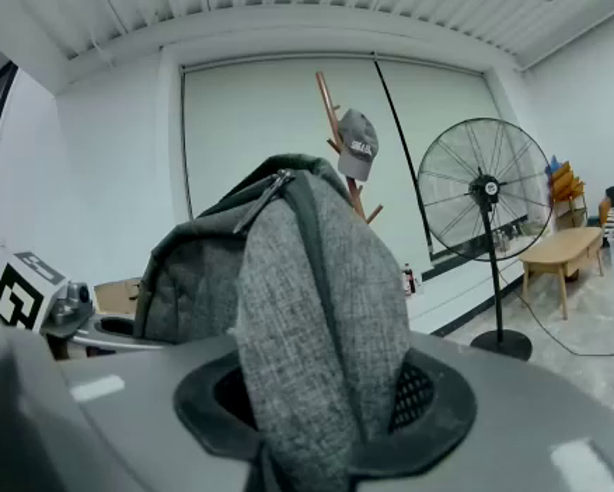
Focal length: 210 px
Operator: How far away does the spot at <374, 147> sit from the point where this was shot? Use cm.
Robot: 69.7 centimetres
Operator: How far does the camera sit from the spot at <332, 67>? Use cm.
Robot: 148.2 centimetres
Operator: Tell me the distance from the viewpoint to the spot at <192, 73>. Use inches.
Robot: 53.2 inches
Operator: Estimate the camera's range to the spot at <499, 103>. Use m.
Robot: 1.646 metres
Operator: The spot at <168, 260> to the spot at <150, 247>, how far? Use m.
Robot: 1.274 metres
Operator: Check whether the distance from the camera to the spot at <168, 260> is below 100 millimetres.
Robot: no
